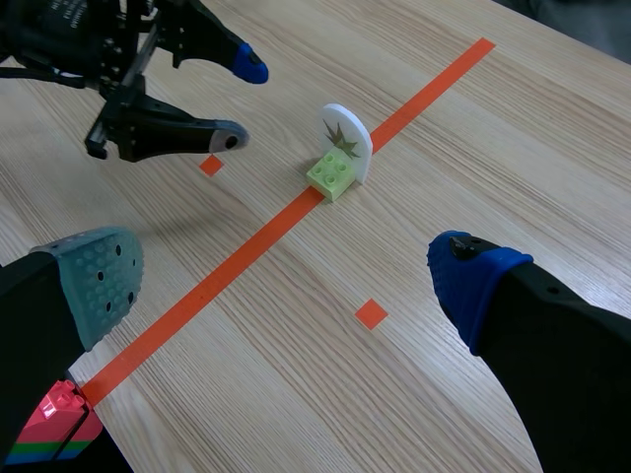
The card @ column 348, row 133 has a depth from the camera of 31.5 centimeters.
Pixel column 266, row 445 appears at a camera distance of 28.2 centimeters.
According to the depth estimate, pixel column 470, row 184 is 36.3 centimeters from the camera.
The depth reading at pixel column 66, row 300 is 8.5 centimeters.
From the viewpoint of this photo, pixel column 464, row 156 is 37.7 centimeters away.
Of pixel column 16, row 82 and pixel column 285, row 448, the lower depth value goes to pixel column 285, row 448.
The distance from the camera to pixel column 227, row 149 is 28.3 centimeters.
